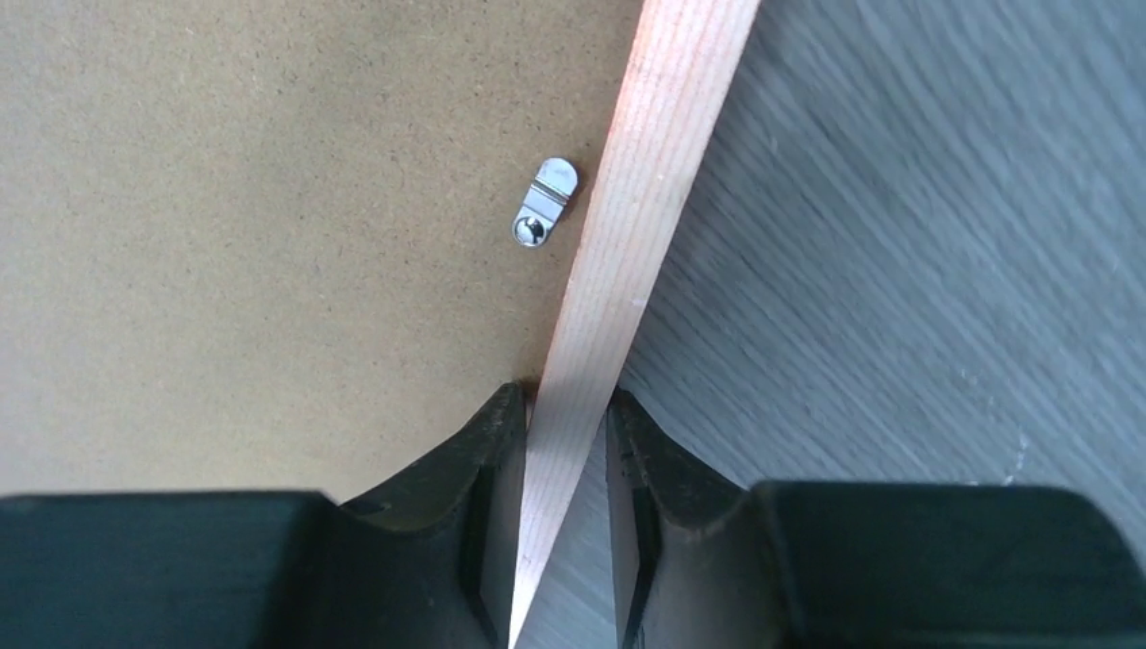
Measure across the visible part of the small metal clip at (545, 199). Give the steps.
True size ≈ 2.1 cm
Edge pixels: (522, 243), (566, 161)
Size in the image = sqrt((566 - 522)^2 + (243 - 161)^2) = 93 px
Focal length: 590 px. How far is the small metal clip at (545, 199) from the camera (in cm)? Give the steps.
Depth = focal length * true size / size in the image = 590 * 2.1 / 93 = 13.3 cm
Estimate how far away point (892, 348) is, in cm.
12.7
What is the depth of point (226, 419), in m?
0.212
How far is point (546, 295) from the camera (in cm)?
14.2
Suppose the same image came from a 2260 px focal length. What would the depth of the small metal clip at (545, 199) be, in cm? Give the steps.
Depth = focal length * true size / size in the image = 2260 * 2.1 / 93 = 51.0 cm
